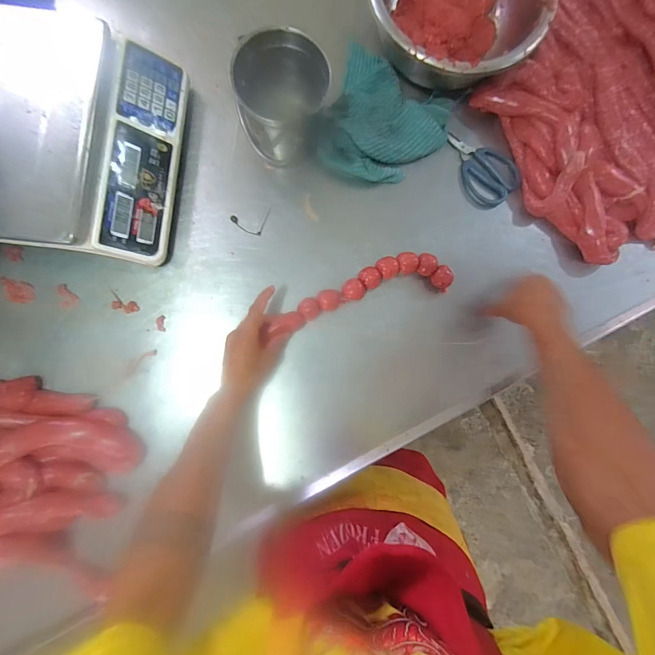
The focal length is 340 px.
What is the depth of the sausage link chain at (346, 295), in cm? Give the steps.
Opposite edges: (264, 323), (451, 270)
Actual span ≈ 31.4 cm
Span in pixels = √((451 - 264)² + (323 - 270)²) = 194 px
Distance = focal length × actual span / span in pixels = 340 × 31.4 / 194 = 55.0 cm
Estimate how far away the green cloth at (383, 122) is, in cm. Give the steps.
Opposite edges: (387, 61), (337, 175)
Actual span ≈ 21.0 cm
Span in pixels = √((387 - 337)² + (175 - 61)²) = 124 px
Distance = focal length × actual span / span in pixels = 340 × 21.0 / 124 = 57.6 cm
